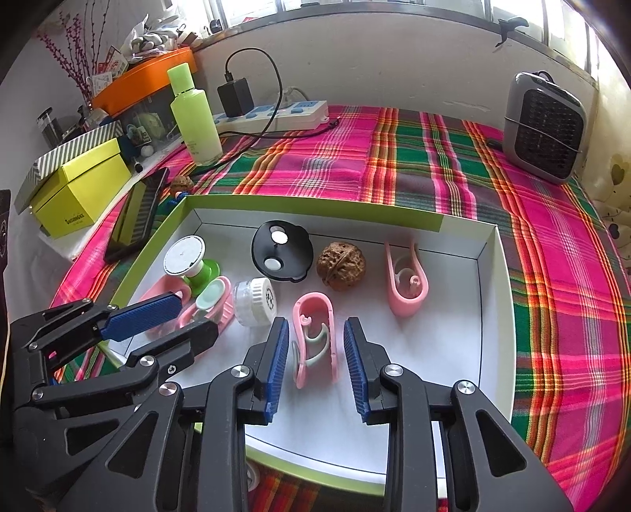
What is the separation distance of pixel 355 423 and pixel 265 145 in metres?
0.321

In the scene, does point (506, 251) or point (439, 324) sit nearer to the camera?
point (439, 324)

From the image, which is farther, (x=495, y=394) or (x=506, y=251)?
(x=506, y=251)

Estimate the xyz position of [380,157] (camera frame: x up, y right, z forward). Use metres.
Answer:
(0.117, 0.073, 0.240)

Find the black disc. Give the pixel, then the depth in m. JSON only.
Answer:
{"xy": [282, 251], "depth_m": 0.154}

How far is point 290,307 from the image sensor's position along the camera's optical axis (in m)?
0.147

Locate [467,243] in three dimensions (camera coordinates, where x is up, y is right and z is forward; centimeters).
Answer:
(1.4, 10.1, 13.6)

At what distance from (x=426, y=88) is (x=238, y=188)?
1.348 feet

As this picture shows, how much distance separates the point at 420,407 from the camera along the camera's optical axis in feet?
0.191

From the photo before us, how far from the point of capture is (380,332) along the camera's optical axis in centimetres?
12.9

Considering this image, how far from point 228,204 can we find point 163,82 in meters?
0.426

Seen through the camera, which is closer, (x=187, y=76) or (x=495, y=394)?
(x=495, y=394)

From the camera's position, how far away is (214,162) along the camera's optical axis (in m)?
0.299

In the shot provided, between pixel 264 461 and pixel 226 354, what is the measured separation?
76mm

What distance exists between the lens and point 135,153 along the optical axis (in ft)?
1.376

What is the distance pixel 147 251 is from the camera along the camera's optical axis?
0.513ft

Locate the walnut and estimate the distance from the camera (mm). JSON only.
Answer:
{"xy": [341, 265], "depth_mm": 132}

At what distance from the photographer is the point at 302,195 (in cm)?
21.3

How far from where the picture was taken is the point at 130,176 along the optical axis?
0.370m
